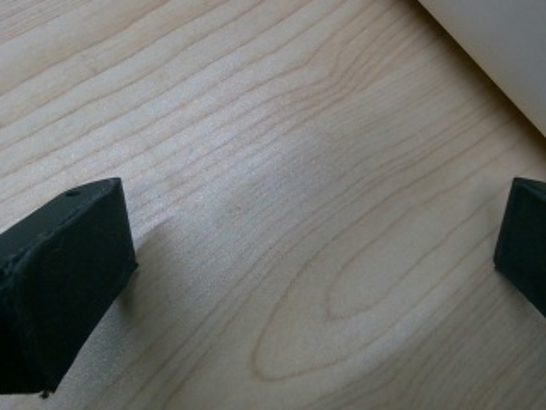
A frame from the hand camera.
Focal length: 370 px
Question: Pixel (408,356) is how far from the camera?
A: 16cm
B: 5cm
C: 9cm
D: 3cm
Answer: C: 9cm

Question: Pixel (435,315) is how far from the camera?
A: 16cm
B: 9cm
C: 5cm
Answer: B: 9cm

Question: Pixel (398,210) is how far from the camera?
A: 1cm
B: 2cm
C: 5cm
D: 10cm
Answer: D: 10cm

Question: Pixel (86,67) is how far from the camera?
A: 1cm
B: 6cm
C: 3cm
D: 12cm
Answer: D: 12cm

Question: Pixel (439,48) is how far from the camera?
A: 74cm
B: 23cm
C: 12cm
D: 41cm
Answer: C: 12cm

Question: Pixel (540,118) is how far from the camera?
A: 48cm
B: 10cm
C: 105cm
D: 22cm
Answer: B: 10cm

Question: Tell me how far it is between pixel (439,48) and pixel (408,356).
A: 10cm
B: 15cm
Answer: A: 10cm

